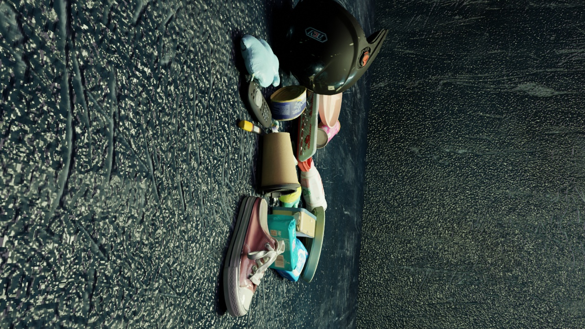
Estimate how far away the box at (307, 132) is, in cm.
119.5
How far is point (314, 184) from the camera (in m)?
1.274
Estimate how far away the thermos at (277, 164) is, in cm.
94.8
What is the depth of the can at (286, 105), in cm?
102.0
